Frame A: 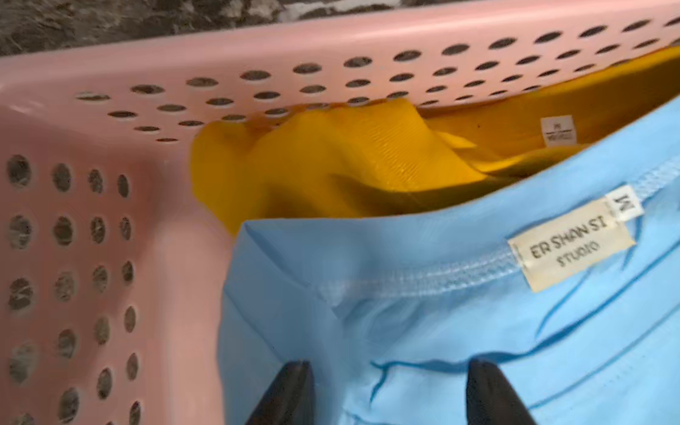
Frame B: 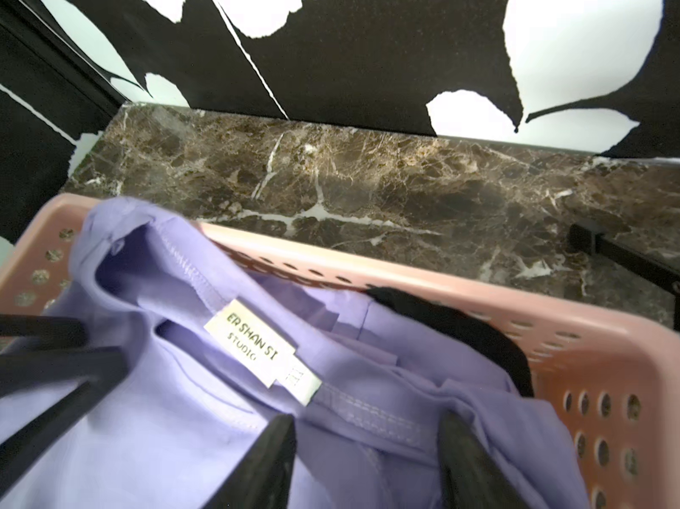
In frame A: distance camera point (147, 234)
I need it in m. Roughly 0.172 metres
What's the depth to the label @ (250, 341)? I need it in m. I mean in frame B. Roughly 0.123 metres
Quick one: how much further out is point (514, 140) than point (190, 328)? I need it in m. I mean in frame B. Roughly 0.079 metres
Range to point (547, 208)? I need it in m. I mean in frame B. Roughly 0.181 metres
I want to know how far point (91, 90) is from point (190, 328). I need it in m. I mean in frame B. Roughly 0.440 metres
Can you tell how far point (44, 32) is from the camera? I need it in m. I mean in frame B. Roughly 0.364 metres
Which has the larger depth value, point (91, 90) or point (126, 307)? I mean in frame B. Point (91, 90)
